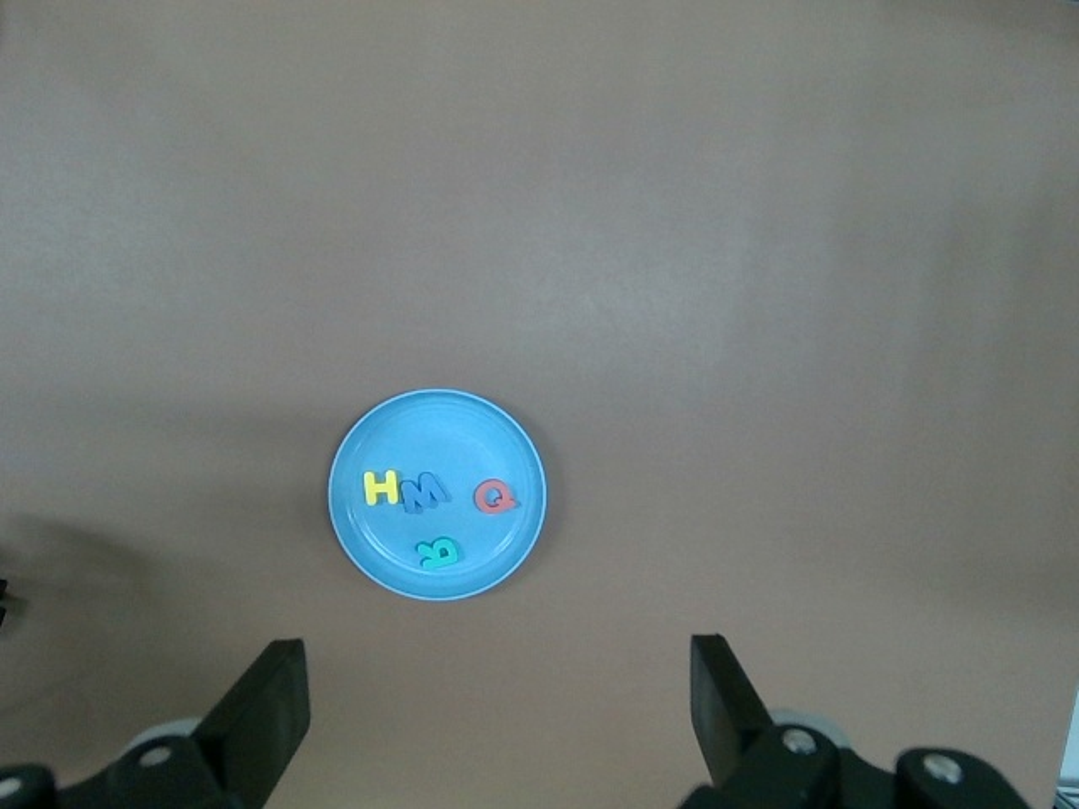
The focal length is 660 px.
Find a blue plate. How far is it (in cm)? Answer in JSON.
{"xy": [435, 476], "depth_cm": 61.1}
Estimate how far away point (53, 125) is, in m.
0.57
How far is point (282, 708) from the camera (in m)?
0.13
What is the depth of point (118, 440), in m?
0.60
